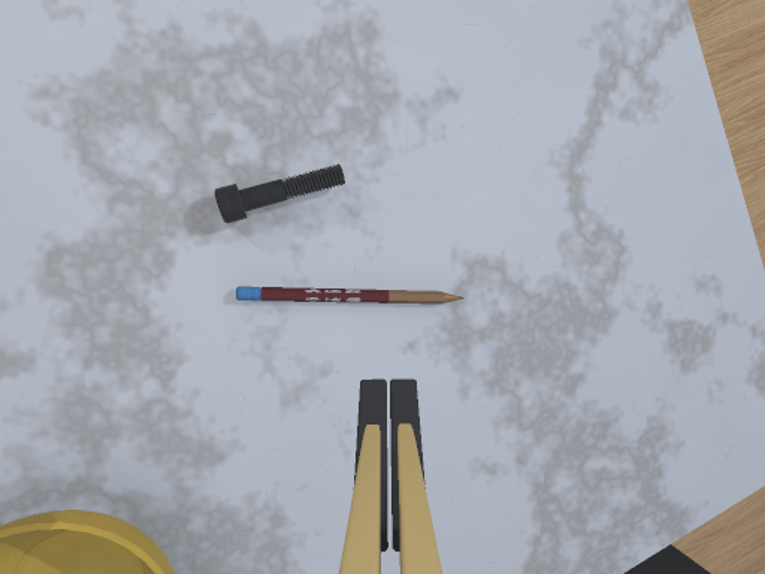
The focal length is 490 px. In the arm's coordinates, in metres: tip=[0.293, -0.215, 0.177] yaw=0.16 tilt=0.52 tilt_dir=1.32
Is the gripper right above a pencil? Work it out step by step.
Pencil: pixel (342, 295)
Going straight down, the gripper lands at: (328, 318)
Error right in the picture ≈ 0.007 m
Error up in the picture ≈ 0.013 m
Picture right, in the arm's axes = (cos(yaw), sin(yaw)) = (cos(0.16), sin(0.16)) = (0.987, 0.159)
Picture up, in the arm's axes = (-sin(yaw), cos(yaw)) = (-0.159, 0.987)
Move = error right * picture right + error up * picture up = 0.007 * (0.987, 0.159) + 0.013 * (-0.159, 0.987) = (0.005, 0.014) m
Goal = tip + move = (0.293, -0.215) + (0.005, 0.014) = (0.298, -0.201) m
Distance to move = sqrt(0.005^2 + 0.014^2) = 0.015 m
Lined up (within 0.02 m)? 0.015 < 0.02, so yes
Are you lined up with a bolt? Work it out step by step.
Bolt: pixel (274, 192)
Going straight down, the gripper lands at: (328, 318)
Error right in the picture ≈ -0.028 m
Error up in the picture ≈ 0.068 m
Picture right, in the arm's axes = (cos(yaw), sin(yaw)) = (cos(0.16), sin(0.16)) = (0.987, 0.159)
Picture up, in the arm's axes = (-sin(yaw), cos(yaw)) = (-0.159, 0.987)
Move = error right * picture right + error up * picture up = -0.028 * (0.987, 0.159) + 0.068 * (-0.159, 0.987) = (-0.038, 0.063) m
Goal = tip + move = (0.293, -0.215) + (-0.038, 0.063) = (0.255, -0.152) m
Distance to move = sqrt((-0.038)^2 + 0.063^2) = 0.074 m
Lined up (within 0.02 m)? 0.074 >= 0.02, so no
